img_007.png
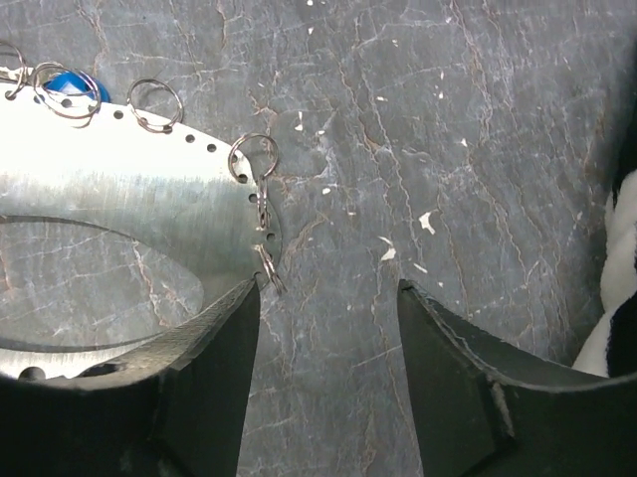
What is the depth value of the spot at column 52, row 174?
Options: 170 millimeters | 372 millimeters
170 millimeters
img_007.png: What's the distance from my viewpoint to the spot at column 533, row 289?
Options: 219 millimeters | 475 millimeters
219 millimeters
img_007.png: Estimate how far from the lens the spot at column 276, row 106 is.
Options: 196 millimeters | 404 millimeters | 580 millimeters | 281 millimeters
196 millimeters
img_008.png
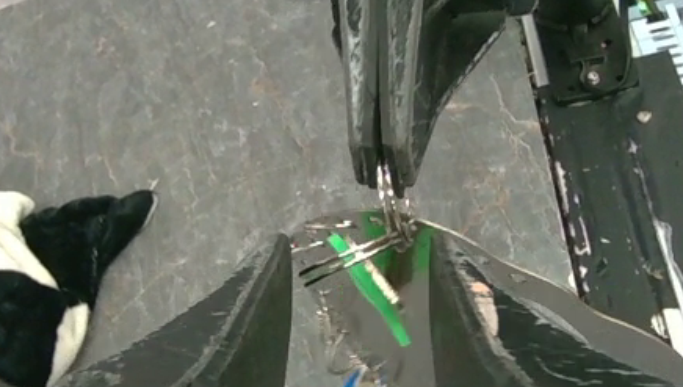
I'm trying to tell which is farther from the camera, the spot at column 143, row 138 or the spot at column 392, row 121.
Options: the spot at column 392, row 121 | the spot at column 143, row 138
the spot at column 143, row 138
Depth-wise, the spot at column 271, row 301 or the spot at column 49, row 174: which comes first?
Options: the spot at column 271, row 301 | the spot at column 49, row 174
the spot at column 271, row 301
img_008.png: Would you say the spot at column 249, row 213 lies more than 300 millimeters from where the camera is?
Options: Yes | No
Yes
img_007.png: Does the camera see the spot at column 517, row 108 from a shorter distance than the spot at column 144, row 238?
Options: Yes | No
No
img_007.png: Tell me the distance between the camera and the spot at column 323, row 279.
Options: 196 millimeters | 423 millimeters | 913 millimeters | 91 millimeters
196 millimeters
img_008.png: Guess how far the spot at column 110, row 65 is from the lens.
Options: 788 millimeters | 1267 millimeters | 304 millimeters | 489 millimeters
788 millimeters
